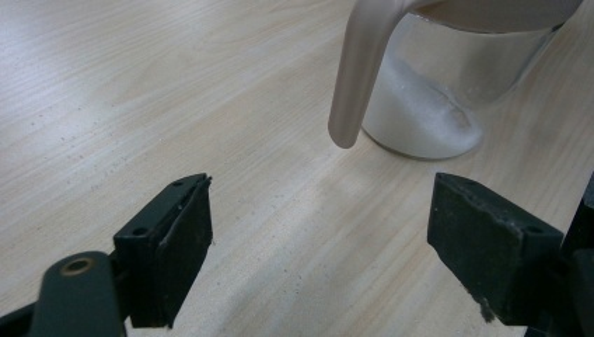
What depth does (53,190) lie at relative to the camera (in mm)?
151

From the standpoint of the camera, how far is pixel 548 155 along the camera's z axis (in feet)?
0.581

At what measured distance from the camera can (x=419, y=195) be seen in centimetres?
15.7

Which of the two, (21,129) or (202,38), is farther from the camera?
(202,38)

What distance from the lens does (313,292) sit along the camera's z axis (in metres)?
0.126

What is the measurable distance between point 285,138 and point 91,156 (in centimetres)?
10.6

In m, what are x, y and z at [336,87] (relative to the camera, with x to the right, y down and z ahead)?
(0.017, -0.034, 0.129)

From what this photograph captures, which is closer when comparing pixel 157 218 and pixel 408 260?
pixel 157 218

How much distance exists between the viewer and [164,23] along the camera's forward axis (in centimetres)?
25.1

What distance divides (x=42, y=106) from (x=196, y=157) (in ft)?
0.358

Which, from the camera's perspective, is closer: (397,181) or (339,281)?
(339,281)

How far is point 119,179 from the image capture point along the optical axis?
15.6cm

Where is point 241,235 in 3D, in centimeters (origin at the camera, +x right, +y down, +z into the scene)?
(-2.6, 3.1, 14.1)

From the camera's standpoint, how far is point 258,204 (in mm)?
151

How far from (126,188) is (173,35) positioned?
145mm

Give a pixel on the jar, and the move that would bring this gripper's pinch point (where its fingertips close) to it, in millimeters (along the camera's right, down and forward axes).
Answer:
(426, 106), offset (76, -49, 87)

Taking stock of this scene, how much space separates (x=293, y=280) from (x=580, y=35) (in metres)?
0.331

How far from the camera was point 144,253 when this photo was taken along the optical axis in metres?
0.063
